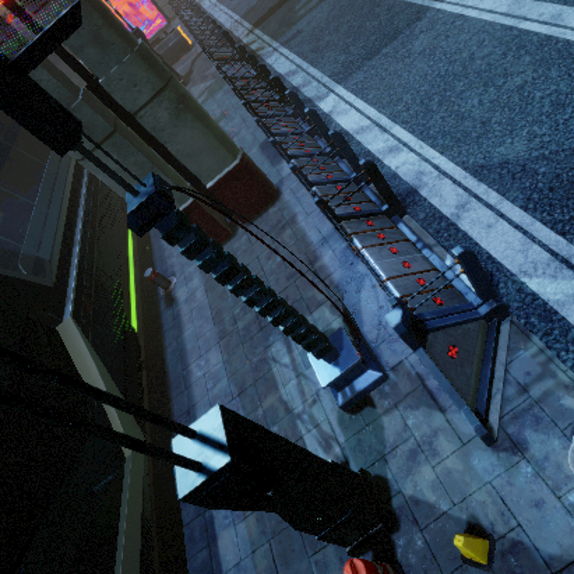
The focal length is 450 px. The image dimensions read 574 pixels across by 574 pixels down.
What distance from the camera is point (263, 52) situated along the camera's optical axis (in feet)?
48.5

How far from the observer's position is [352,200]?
7.00 m

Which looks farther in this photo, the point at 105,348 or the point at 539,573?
the point at 105,348

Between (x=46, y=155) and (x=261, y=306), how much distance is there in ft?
34.8

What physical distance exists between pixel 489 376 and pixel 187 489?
10.4 feet

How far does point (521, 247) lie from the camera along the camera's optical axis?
5.31 m

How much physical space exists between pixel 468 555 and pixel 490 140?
5.56 metres

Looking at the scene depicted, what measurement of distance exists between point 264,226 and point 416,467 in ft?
18.2

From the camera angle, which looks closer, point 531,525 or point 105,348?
point 531,525

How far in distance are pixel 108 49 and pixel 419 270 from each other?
18.7 feet

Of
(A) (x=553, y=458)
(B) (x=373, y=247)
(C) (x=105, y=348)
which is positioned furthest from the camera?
(C) (x=105, y=348)

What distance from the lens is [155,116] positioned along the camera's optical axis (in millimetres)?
7566

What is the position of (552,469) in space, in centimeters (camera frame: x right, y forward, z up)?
(245, 400, -167)

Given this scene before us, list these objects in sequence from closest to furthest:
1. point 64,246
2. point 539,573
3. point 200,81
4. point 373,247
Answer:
point 539,573 → point 373,247 → point 64,246 → point 200,81

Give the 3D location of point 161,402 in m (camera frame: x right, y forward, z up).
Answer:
(-2.50, 9.54, -2.32)

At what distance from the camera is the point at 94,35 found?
22.0 feet

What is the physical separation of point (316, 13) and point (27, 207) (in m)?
10.4

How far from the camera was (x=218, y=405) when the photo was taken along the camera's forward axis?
3.38 metres

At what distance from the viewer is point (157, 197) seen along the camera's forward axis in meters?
3.44

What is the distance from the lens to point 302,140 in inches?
356

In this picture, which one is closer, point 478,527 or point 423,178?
point 478,527

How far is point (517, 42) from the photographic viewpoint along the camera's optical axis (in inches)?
291

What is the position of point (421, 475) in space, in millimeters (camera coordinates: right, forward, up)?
(1423, 4698, -1963)
